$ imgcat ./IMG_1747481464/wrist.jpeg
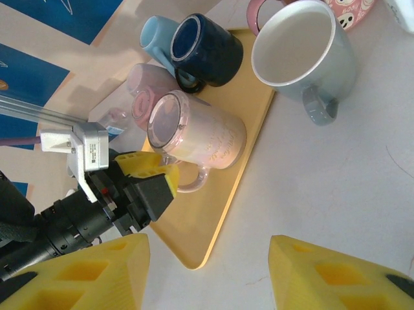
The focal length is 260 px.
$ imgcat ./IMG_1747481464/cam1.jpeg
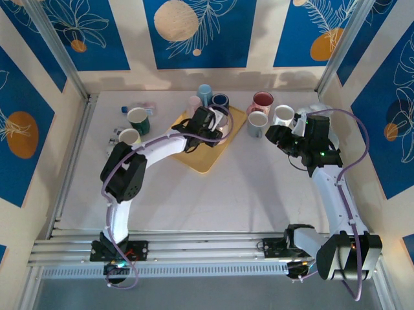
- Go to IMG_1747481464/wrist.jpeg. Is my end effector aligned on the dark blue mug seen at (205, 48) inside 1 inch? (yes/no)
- no
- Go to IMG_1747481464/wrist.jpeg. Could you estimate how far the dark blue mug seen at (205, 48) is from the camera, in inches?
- approx. 14.2 inches
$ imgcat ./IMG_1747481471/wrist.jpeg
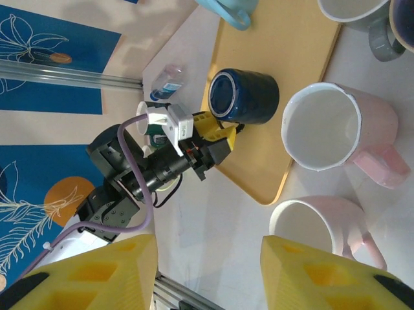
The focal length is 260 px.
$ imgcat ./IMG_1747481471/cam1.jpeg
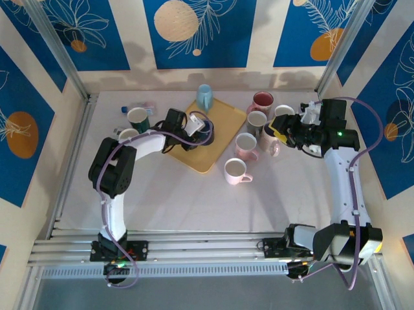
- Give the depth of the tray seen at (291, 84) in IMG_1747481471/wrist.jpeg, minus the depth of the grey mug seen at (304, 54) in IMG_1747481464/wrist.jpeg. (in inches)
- 6.4 inches
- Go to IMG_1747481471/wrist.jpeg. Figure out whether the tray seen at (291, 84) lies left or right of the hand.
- right
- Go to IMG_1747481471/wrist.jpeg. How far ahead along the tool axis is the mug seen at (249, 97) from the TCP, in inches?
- approx. 12.2 inches
